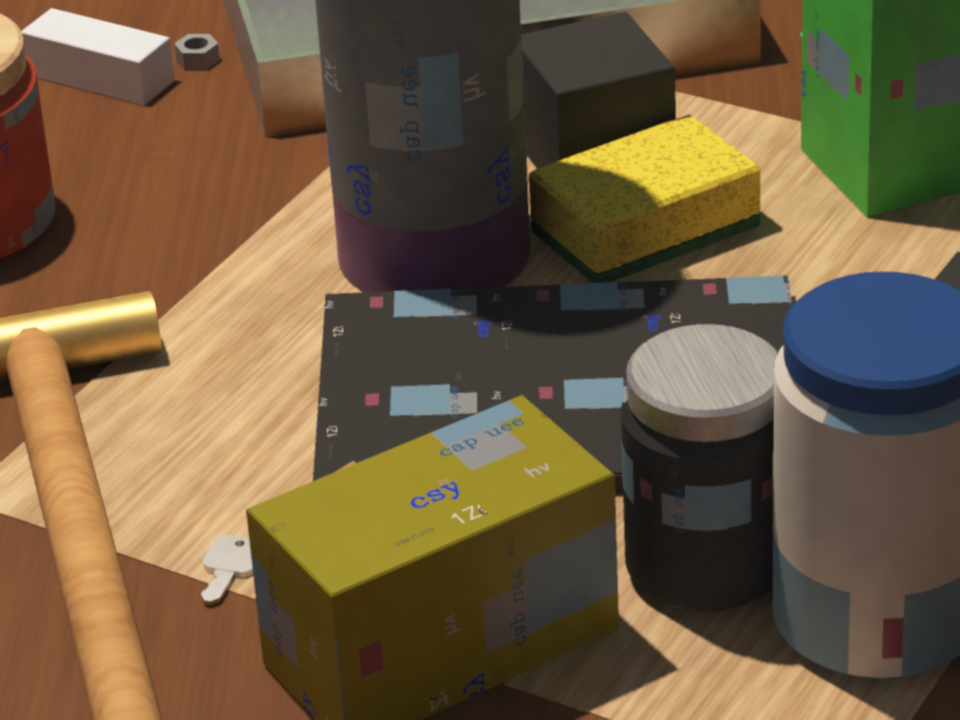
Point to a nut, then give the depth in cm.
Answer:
(197, 52), 160.7 cm

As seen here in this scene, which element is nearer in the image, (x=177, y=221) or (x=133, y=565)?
(x=133, y=565)

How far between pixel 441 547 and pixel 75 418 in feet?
0.77

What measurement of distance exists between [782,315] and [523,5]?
320 millimetres

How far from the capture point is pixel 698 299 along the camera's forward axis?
140.6 centimetres

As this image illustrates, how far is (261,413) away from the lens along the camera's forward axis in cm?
136.9

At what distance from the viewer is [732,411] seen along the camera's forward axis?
1.19m

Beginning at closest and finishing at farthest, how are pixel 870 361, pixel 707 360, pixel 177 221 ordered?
pixel 870 361, pixel 707 360, pixel 177 221

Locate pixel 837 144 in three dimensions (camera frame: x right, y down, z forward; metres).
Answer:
(0.165, -0.099, 1.481)

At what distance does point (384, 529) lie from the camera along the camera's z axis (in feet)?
3.85

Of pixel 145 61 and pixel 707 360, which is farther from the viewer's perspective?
pixel 145 61

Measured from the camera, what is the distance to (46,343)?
1.38m

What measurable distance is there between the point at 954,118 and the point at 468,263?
23.4cm

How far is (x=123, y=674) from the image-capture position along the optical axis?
119.4cm

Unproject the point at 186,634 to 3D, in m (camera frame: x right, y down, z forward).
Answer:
(-0.114, 0.107, 1.252)

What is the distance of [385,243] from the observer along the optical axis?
141.5 cm

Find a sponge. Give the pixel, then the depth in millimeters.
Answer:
[644, 199], 1432 millimeters

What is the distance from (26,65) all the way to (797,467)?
1.538ft

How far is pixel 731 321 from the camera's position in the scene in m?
1.39
